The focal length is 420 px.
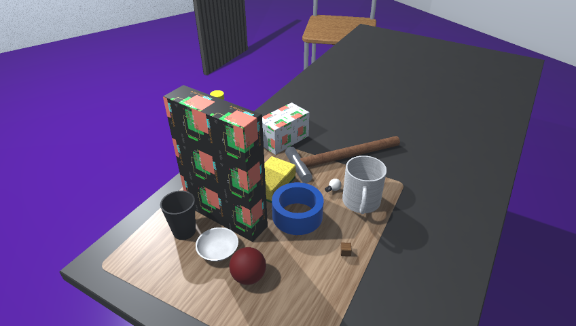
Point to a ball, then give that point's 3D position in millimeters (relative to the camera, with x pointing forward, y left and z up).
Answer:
[247, 265], at (711, 69, -175)

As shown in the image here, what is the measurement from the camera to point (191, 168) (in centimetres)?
80.8

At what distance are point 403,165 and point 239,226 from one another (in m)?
0.437

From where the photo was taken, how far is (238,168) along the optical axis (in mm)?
720

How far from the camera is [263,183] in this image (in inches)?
30.59

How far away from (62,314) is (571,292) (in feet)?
6.566

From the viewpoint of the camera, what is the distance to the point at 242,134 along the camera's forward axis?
66.3 cm

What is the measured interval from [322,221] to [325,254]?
0.087 meters

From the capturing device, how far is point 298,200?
2.970 ft

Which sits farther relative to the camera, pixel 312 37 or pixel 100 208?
pixel 312 37

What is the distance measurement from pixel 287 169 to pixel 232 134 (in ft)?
0.935

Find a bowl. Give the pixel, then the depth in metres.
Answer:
(217, 244), 0.818 metres

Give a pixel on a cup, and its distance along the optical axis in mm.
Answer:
[181, 220], 788 mm

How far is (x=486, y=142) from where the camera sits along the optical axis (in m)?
1.082

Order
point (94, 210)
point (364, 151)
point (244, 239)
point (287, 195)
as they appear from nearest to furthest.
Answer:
point (244, 239) < point (287, 195) < point (364, 151) < point (94, 210)

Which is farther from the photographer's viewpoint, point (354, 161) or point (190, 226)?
point (354, 161)

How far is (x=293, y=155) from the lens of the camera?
100.1 centimetres

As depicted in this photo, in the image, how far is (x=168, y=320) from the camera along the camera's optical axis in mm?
698

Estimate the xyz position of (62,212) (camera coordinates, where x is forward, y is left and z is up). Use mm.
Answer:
(2026, 1095, -242)

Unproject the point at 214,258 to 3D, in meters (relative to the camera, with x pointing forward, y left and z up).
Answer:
(0.790, 0.139, -0.181)
